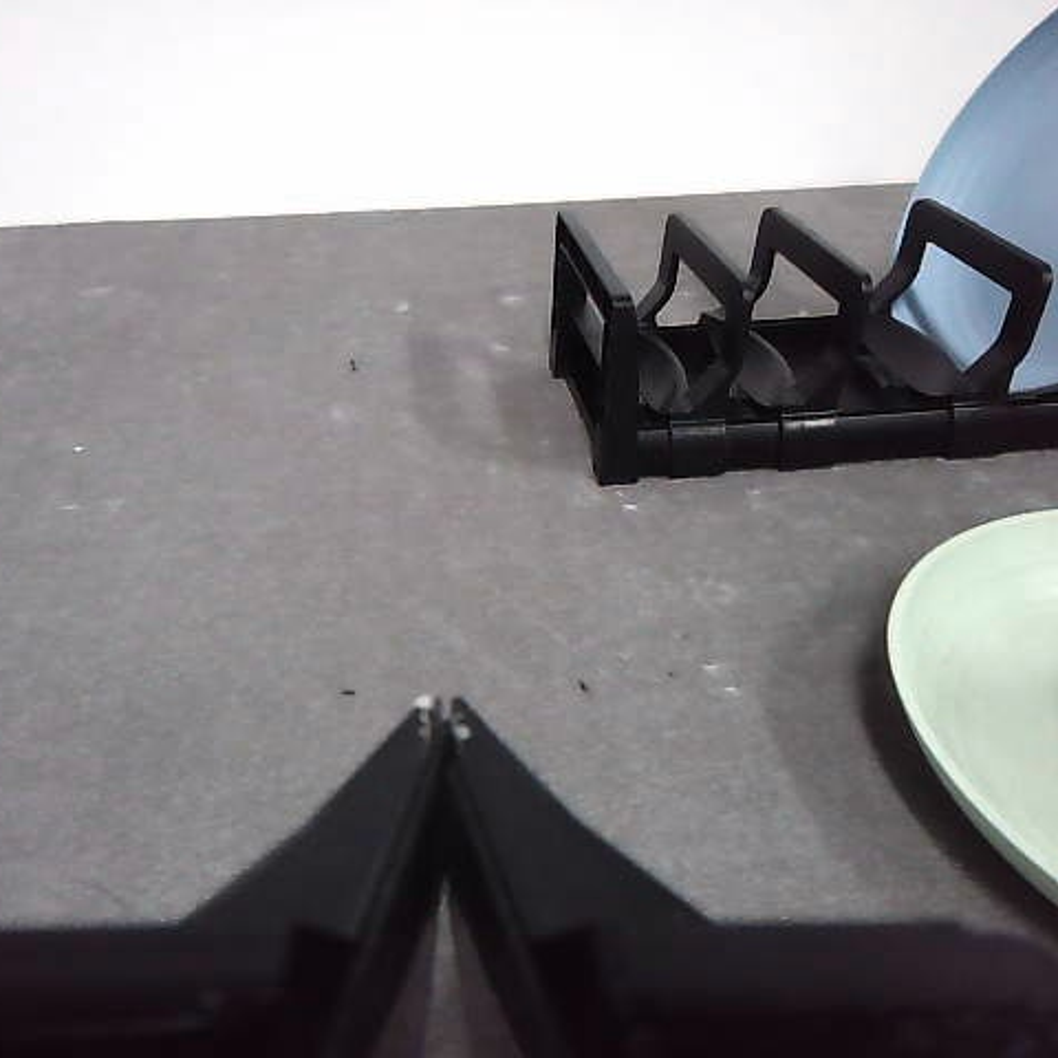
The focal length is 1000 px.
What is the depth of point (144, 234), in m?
0.711
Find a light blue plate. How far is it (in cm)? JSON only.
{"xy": [1030, 159], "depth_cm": 46.2}
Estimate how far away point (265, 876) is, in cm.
8.6
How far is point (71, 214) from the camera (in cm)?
74.2
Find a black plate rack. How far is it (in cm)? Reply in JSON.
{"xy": [726, 391], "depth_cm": 43.6}
